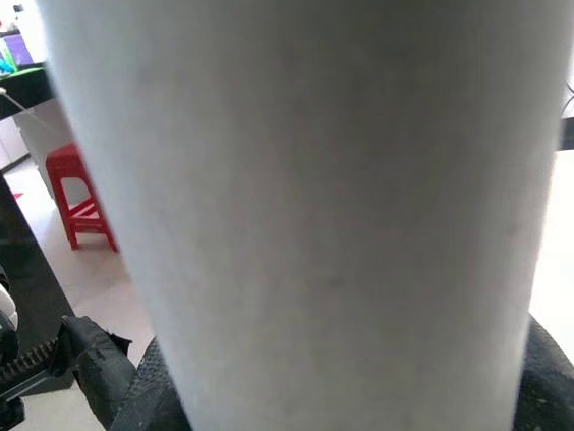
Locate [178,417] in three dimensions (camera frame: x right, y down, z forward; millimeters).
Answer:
(-16, 30, 62)

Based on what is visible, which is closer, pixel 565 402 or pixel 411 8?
pixel 411 8

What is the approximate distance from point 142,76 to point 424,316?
0.040m

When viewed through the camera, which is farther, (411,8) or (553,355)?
(553,355)

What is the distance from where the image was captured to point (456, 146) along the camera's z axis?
40mm

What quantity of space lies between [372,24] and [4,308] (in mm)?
214

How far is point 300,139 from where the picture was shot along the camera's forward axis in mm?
39

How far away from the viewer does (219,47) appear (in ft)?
0.120

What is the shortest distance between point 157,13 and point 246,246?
0.079 ft

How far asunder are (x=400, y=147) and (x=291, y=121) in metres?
0.011

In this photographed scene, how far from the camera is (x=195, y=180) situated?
0.043 metres

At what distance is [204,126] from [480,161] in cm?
2.8

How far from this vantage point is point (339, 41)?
0.035 m

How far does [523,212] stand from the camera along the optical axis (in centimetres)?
4.6

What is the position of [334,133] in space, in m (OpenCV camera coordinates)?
(0.005, -0.008, 0.039)

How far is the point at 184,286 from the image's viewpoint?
51 mm

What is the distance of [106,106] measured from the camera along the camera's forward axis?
4.3cm

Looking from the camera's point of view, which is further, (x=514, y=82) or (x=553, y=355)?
(x=553, y=355)

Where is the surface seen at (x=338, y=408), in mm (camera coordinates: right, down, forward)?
(7, 26, 55)

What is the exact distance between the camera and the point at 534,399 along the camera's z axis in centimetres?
6.0
